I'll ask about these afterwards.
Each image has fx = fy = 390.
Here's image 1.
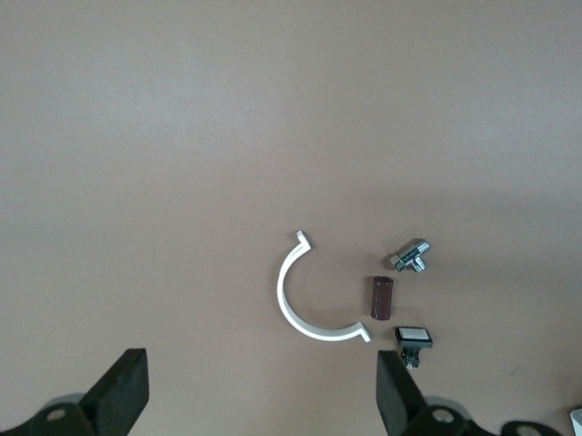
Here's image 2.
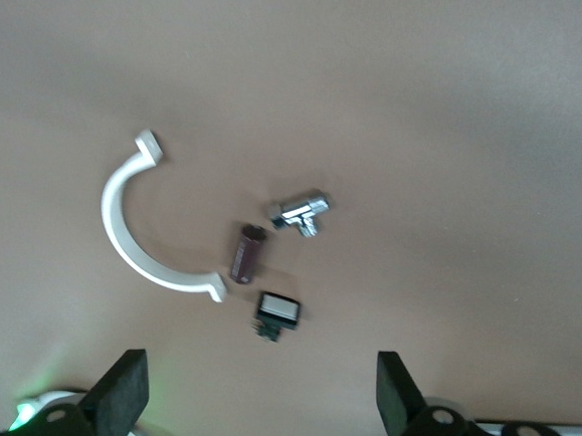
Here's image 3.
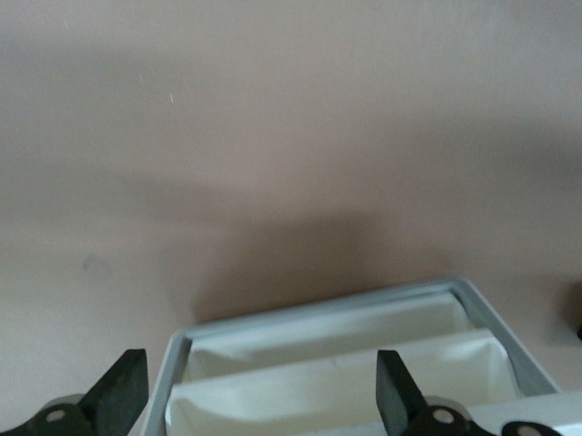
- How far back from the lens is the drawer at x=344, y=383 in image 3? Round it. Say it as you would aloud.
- Twenty-nine centimetres
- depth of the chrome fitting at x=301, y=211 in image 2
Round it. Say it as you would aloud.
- Thirty-eight centimetres
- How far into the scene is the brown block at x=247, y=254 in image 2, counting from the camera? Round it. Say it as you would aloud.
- Forty-one centimetres
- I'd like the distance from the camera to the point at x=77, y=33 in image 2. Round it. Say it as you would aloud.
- Thirty-four centimetres
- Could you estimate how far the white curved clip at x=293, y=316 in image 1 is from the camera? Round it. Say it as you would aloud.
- Sixty centimetres
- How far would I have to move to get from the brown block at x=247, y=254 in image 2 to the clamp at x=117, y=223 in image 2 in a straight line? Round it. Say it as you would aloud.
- Fifteen centimetres
